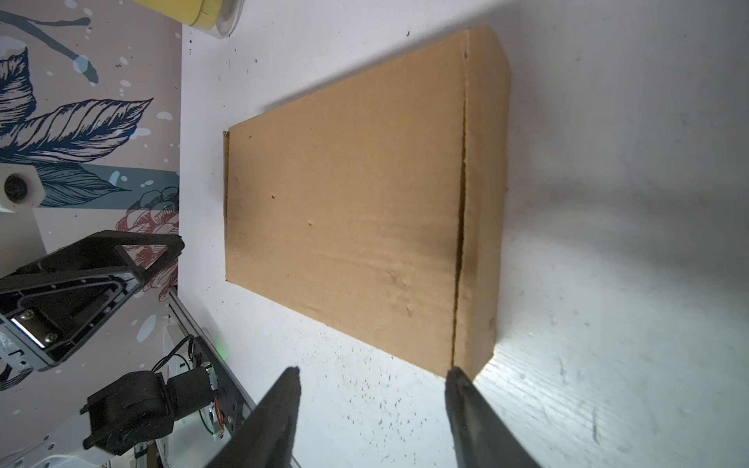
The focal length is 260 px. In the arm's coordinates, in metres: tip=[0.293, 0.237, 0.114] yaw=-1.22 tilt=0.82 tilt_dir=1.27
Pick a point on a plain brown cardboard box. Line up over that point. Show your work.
Plain brown cardboard box: at (368, 171)
Spot straight below the gripper: (436, 335)
Offset right in the image ≈ -0.044 m
Offset up in the image ≈ 0.084 m
Image right, in the arm's axes = (cos(yaw), sin(yaw)) = (cos(-1.22), sin(-1.22)) = (0.344, -0.939)
Image up, in the arm's axes = (-sin(yaw), cos(yaw)) = (0.939, 0.344)
Move = offset right · image right + offset up · image up = -0.044 · (0.344, -0.939) + 0.084 · (0.939, 0.344) = (0.064, 0.070) m
New position = tip + move = (0.293, 0.237) + (0.064, 0.070) = (0.357, 0.307) m
Distance to move = √(0.064² + 0.070²) = 0.095 m
Lined up before moving (within 0.02 m)? 0.095 ≥ 0.02, so no
